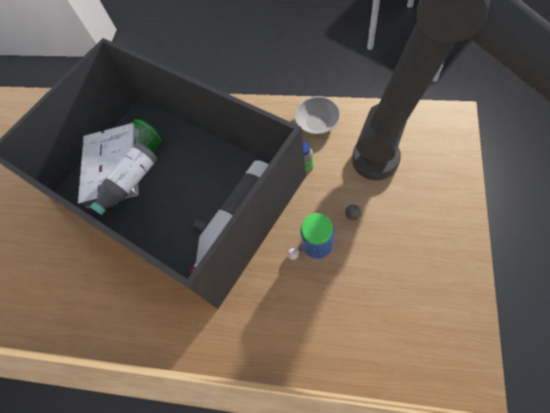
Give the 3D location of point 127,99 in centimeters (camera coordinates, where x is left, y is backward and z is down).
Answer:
(43.9, -116.1, -31.9)

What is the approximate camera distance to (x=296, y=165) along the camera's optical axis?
0.91m

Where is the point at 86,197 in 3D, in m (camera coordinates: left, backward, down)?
(0.449, -0.930, -0.022)

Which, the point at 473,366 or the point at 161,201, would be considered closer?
the point at 473,366

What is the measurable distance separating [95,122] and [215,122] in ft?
1.17

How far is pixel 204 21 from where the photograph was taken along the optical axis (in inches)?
89.13

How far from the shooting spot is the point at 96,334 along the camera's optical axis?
0.91 metres

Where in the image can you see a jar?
(317, 236)

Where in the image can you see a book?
[104, 159]

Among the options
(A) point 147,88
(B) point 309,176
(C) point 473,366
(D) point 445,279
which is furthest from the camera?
(A) point 147,88

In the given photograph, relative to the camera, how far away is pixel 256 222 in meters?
0.85

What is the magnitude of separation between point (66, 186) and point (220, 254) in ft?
1.97

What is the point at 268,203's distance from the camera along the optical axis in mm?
865

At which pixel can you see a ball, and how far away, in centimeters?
[352, 212], 92.4 centimeters

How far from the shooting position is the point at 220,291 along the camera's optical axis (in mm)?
857

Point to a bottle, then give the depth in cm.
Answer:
(124, 177), 86.9 cm

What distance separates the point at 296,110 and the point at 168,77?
1.125ft

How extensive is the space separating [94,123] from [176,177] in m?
0.29

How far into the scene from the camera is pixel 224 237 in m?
0.74

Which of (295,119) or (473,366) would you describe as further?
(295,119)

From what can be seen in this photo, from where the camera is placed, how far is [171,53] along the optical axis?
2185mm
